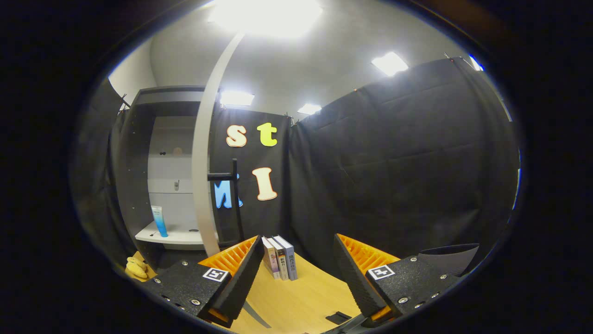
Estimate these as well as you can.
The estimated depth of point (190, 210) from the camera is fifty-seven centimetres.
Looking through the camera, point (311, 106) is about two hundred sixty-four centimetres away.
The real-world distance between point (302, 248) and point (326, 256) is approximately twenty-eight centimetres.
